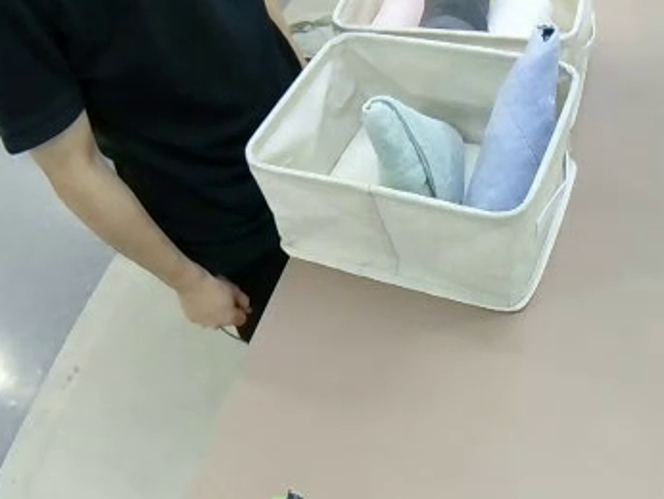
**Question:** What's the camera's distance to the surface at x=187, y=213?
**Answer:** 91.6 cm.

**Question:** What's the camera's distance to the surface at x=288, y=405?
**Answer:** 64.8 cm.

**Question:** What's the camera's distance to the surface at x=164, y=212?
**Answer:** 91.2 cm.

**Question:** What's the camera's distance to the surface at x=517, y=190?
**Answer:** 63.0 cm.

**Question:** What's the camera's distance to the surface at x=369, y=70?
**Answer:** 78.7 cm.

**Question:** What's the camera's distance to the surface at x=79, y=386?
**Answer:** 181.0 cm.

